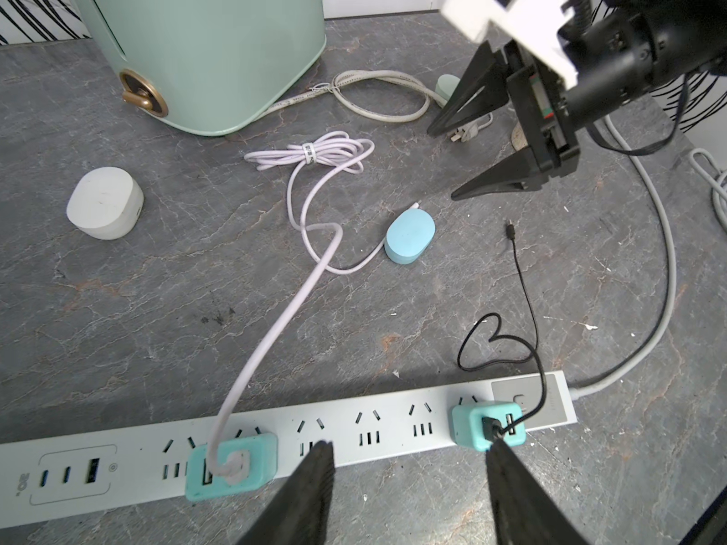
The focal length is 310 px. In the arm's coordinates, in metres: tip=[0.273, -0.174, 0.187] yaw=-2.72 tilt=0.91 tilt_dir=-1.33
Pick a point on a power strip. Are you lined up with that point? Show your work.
Power strip: at (69, 475)
Spot straight below the gripper: (363, 433)
Gap right in the picture ~ -0.180 m
Gap up in the picture ~ -0.020 m
Picture right, in the arm's axes = (cos(yaw), sin(yaw)) = (cos(-2.72), sin(-2.72)) = (-0.912, -0.409)
Picture up, in the arm's axes = (-sin(yaw), cos(yaw)) = (0.409, -0.912)
Move = gap right * picture right + gap up * picture up = -0.180 * (-0.912, -0.409) + (-0.020) * (0.409, -0.912) = (0.156, 0.092) m
New position = tip + move = (0.273, -0.174) + (0.156, 0.092) = (0.429, -0.082) m
Length of the move = sqrt(0.156**2 + 0.092**2) = 0.181 m
Lined up (within 0.02 m)? 0.181 >= 0.02, so no
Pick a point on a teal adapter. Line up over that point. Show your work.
Teal adapter: at (258, 447)
Spot straight below the gripper: (363, 433)
Gap right in the picture ~ -0.066 m
Gap up in the picture ~ -0.005 m
Picture right, in the arm's axes = (cos(yaw), sin(yaw)) = (cos(-2.72), sin(-2.72)) = (-0.912, -0.409)
Picture up, in the arm's axes = (-sin(yaw), cos(yaw)) = (0.409, -0.912)
Move = gap right * picture right + gap up * picture up = -0.066 * (-0.912, -0.409) + (-0.005) * (0.409, -0.912) = (0.058, 0.032) m
New position = tip + move = (0.273, -0.174) + (0.058, 0.032) = (0.331, -0.142) m
Length of the move = sqrt(0.058**2 + 0.032**2) = 0.066 m
Already lined up (within 0.02 m)? 0.066 >= 0.02, so no
